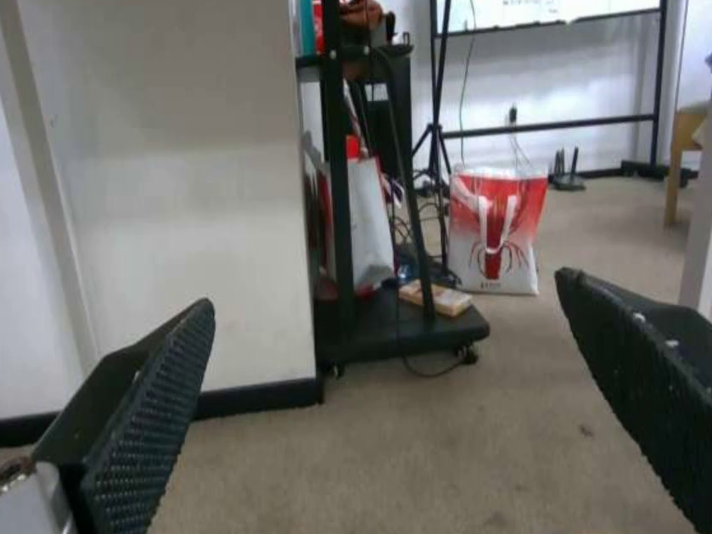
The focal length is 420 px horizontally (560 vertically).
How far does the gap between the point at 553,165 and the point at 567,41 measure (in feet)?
2.087

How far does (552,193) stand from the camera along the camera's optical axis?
2.676 meters

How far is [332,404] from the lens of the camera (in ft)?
2.979

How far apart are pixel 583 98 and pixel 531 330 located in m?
2.364

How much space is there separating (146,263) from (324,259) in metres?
0.474

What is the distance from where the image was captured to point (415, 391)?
92.5cm

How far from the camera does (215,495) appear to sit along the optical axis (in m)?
0.711

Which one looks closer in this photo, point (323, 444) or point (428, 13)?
point (323, 444)

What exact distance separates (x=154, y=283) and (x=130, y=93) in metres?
0.274

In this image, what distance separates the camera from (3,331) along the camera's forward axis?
80.2 cm

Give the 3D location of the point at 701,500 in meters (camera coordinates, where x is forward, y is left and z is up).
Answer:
(0.075, -0.062, -0.031)

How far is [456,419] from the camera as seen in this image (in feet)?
2.746

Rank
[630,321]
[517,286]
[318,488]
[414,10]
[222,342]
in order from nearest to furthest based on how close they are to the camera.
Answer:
[630,321] < [318,488] < [222,342] < [517,286] < [414,10]

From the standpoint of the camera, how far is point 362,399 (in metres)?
0.913

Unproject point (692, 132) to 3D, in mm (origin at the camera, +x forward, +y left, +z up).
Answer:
(1723, -1401, 422)

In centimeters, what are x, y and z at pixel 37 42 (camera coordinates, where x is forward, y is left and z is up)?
(70.4, 56.1, 29.6)

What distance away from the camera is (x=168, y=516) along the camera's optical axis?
678 millimetres

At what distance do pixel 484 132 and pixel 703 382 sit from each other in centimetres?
283.9

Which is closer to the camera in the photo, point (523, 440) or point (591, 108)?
point (523, 440)

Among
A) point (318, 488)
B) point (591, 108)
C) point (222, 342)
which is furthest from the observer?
point (591, 108)

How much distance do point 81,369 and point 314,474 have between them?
45.0cm

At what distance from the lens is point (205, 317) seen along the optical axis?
0.107 meters

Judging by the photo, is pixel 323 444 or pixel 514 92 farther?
pixel 514 92
